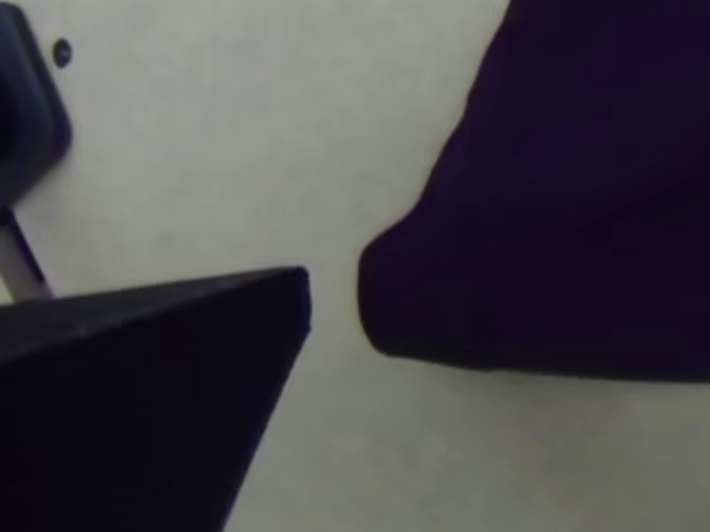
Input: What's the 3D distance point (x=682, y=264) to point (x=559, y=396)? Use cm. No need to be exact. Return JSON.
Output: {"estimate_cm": 4}
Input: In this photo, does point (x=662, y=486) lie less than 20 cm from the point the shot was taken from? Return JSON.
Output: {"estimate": true}
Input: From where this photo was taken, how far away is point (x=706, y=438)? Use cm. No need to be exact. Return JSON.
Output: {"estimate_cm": 14}
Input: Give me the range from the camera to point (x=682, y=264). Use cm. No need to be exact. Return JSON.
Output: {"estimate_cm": 13}
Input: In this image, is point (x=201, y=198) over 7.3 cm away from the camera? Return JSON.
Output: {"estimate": true}
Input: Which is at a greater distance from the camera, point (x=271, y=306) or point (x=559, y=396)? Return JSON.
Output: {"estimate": "point (x=559, y=396)"}
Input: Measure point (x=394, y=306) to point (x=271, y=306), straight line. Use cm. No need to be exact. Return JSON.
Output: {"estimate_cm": 6}
